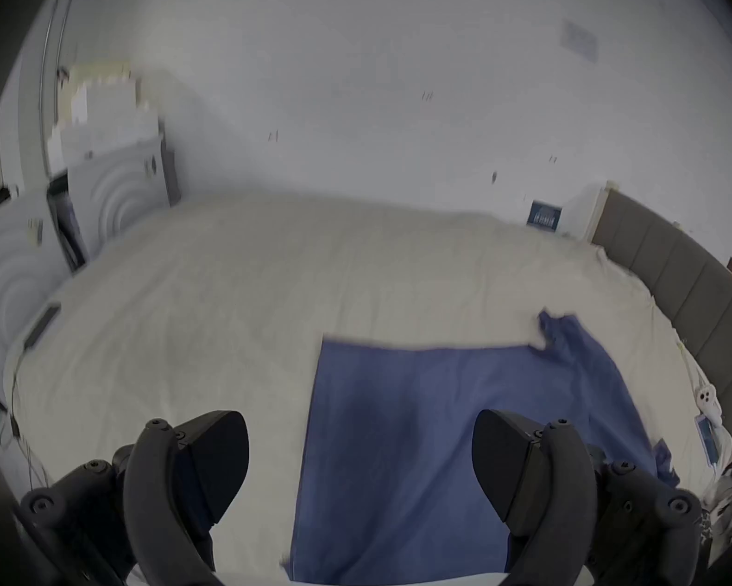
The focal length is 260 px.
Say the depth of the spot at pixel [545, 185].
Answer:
The depth is 96.2 centimeters.
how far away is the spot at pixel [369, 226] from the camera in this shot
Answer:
Roughly 81.2 centimeters.
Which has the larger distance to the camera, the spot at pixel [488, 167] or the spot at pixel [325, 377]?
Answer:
The spot at pixel [488, 167], I'd say.
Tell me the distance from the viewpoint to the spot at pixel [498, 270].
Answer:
About 65.2 centimeters.
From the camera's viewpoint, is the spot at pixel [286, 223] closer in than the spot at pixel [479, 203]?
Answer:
Yep
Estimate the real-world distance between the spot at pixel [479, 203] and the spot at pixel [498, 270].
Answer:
Approximately 55.7 centimeters.
